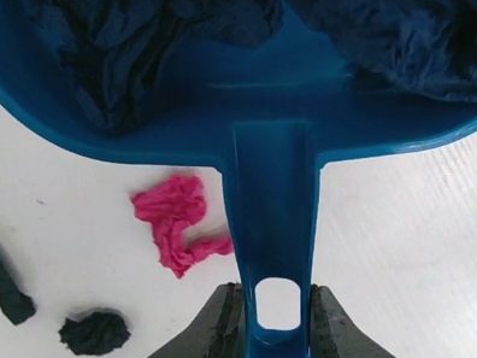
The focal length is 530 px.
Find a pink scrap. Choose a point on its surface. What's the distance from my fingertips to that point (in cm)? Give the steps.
Where the fingertips would meet: at (281, 296), depth ~ 14.9 cm
Pink scrap: at (171, 206), depth ~ 35.3 cm
Forward = object depth - fingertip depth = 35.3 - 14.9 = 20.4 cm
Right of the fingertips ~ -7.6 cm
Down from the fingertips ~ -3.5 cm
Straight-line distance = sqrt(forward**2 + right**2 + down**2) = sqrt(20.4**2 + (-7.6)**2 + (-3.5)**2) = 22.0 cm
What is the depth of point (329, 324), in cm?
11.2
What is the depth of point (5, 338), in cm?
43.3
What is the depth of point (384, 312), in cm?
38.5
